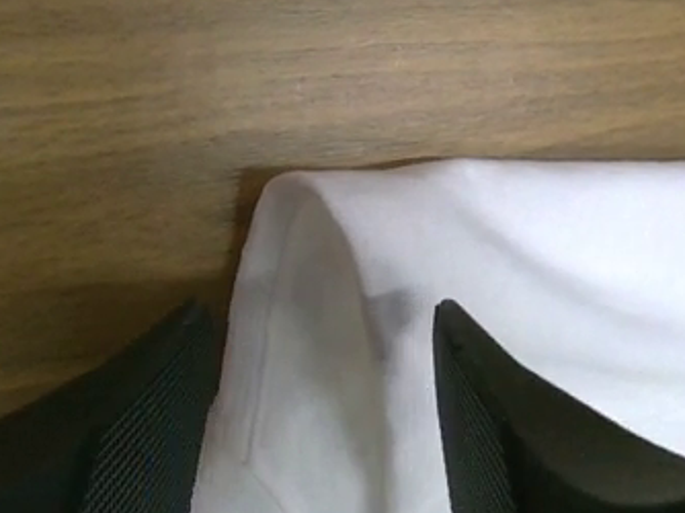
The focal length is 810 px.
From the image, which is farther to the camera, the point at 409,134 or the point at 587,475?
the point at 409,134

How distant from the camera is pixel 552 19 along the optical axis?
0.187 m

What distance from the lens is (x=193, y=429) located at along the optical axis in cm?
13.1

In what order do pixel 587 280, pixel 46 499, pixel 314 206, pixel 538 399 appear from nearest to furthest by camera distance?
pixel 46 499
pixel 538 399
pixel 314 206
pixel 587 280

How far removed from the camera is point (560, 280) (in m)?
0.187

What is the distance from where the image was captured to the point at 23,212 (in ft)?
0.491

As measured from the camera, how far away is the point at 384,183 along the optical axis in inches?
6.68

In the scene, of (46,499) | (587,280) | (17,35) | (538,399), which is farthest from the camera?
(587,280)

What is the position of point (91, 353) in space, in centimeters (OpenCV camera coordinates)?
(-5.0, 1.9, 16.0)

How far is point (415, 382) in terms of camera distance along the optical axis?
177mm

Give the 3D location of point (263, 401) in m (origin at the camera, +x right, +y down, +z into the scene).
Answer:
(-0.017, 0.030, 0.172)

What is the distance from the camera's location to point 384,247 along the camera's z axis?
0.168 meters

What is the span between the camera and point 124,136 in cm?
15.4

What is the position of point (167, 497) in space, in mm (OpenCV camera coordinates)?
(-25, 34, 115)

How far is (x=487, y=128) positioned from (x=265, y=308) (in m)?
0.066

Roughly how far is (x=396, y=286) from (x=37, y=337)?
0.072m

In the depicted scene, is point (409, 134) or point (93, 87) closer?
point (93, 87)

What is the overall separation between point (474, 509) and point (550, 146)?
11.4cm

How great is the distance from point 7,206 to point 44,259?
12mm

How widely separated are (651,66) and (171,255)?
129 mm

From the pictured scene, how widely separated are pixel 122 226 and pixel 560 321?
0.337 feet

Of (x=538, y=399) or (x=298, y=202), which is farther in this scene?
(x=298, y=202)

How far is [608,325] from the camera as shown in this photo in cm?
19.6
